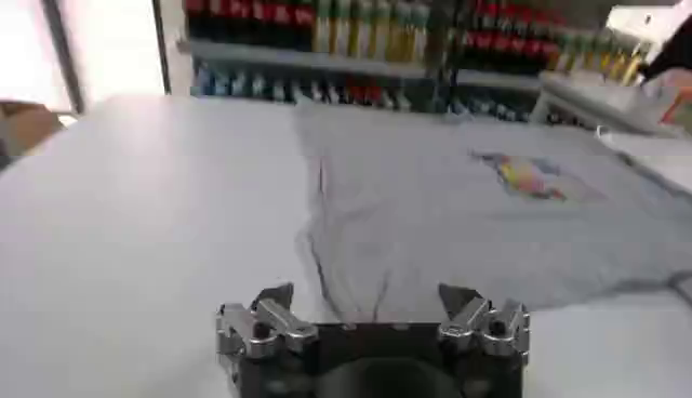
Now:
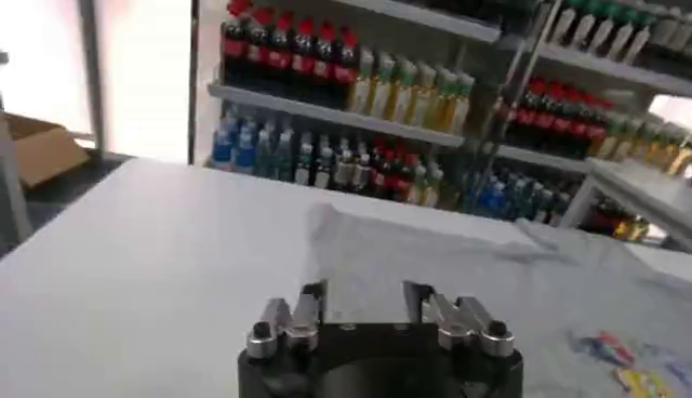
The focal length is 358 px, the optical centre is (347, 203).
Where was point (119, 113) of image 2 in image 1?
[96, 85]
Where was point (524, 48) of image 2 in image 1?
out of view
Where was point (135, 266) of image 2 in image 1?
[131, 154]
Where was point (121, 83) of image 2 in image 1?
[92, 54]
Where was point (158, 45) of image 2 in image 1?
[122, 11]
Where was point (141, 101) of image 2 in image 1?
[115, 70]
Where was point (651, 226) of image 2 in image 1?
[611, 137]
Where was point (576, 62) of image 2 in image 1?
out of view
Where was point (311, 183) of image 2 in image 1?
hidden
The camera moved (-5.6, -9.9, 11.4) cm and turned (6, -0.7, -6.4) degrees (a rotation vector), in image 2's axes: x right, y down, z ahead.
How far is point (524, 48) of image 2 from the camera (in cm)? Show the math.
Match in image 1: out of view, so can't triangulate
Depth ≈ 105.3 cm
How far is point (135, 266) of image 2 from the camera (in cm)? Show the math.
Match in image 1: (131, 154)
Lens distortion: small
With the camera's turn undone = (131, 154) rotated by (-6, 0.7, 6.4) degrees = (144, 169)
Shift in y = 169 − 266 = -97 px
Pixels from centre = 169 − 203 = -34 px
Depth = (focal length × move down − pixels from centre × move ahead) ÷ shift = (358 × (-9.9) − (-34) × 11.4) ÷ (-97) = (-3544.2 − (-387.6)) ÷ (-97) = -3156.6 ÷ (-97) = 32.5 cm
